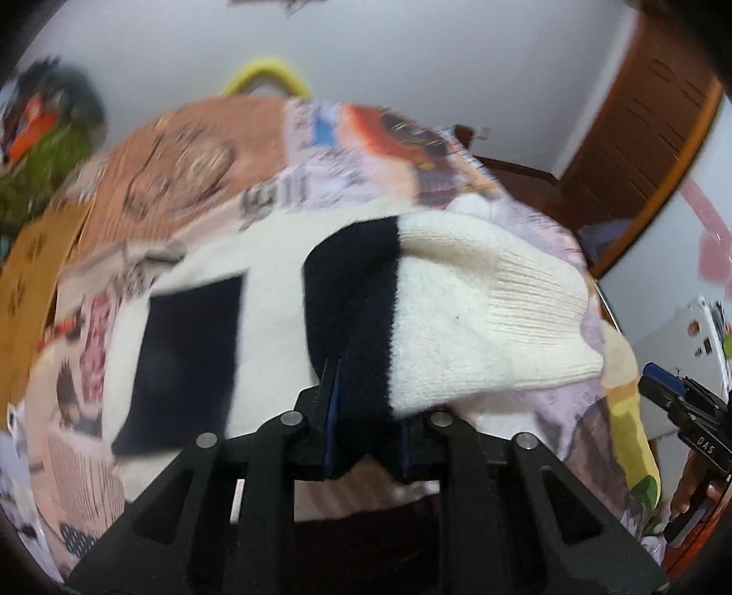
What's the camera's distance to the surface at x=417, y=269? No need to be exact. 11 centimeters.
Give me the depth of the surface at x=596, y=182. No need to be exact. 137 centimeters.
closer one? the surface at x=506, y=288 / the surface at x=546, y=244 The surface at x=506, y=288.
